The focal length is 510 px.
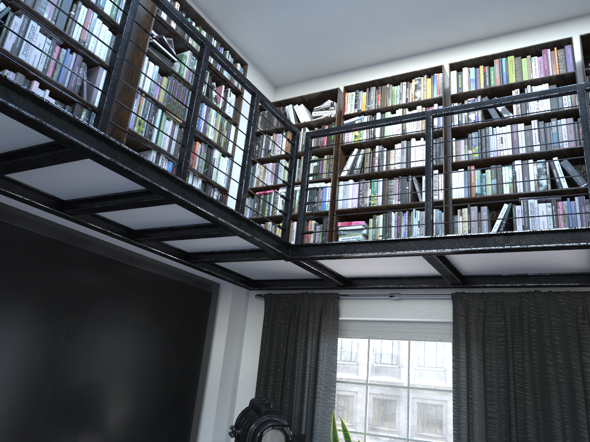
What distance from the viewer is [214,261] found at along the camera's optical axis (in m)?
3.63

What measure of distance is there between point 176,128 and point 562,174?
2562 mm

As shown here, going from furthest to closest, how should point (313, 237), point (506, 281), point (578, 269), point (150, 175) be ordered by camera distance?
point (313, 237) → point (506, 281) → point (578, 269) → point (150, 175)

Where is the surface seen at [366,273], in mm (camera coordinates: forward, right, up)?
(3796, 529, -540)

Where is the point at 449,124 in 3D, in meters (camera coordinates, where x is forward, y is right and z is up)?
(4.01, 1.21, 0.60)

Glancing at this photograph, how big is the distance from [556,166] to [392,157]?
114 cm

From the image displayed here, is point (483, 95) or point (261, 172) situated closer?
point (483, 95)

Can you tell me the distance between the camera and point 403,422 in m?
3.64

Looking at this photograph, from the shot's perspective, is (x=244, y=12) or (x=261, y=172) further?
(x=261, y=172)

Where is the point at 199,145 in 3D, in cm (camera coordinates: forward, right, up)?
(366, -69, 40)

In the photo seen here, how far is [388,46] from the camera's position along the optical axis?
4473 millimetres

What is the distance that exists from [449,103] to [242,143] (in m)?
1.82

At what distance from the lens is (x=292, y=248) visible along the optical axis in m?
3.33

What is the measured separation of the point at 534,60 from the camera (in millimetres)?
3696

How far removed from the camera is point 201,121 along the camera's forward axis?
12.1 feet

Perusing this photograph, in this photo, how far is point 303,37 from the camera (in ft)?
14.6

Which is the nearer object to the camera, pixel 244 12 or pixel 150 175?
pixel 150 175

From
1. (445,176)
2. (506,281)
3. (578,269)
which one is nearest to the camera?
(578,269)

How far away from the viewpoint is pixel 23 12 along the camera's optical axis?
8.35 feet

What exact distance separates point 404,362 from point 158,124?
244 cm

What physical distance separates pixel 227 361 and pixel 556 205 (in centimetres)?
270

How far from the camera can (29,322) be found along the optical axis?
9.25 ft

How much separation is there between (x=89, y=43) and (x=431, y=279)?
2725mm
